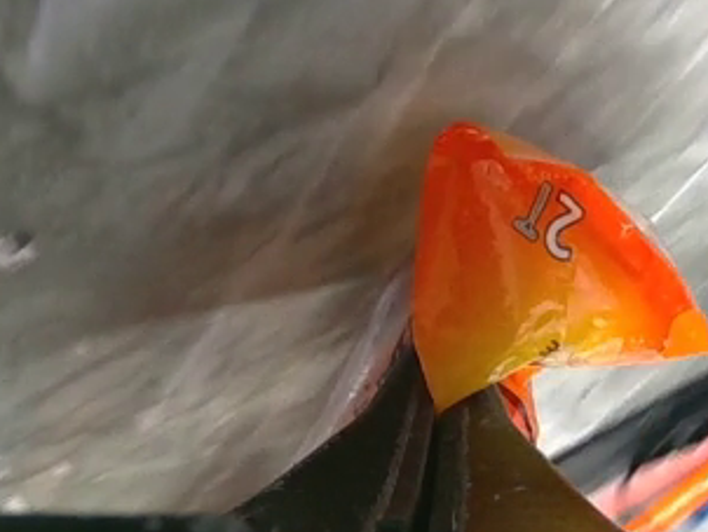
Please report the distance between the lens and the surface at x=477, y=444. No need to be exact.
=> 4 in
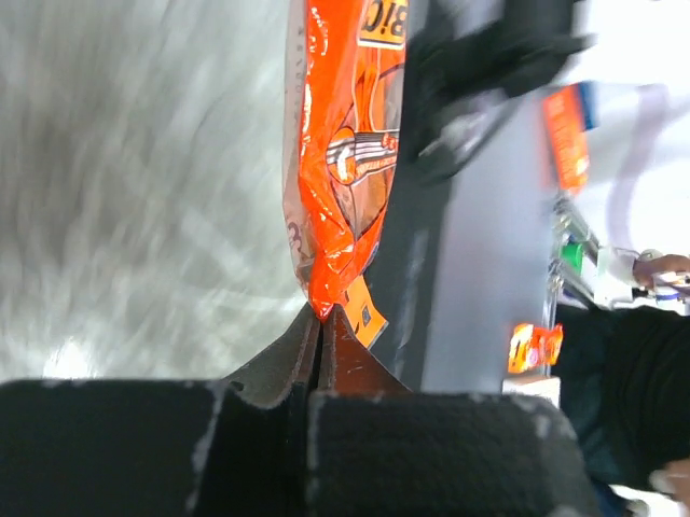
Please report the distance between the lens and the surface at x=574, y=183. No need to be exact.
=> 32 in
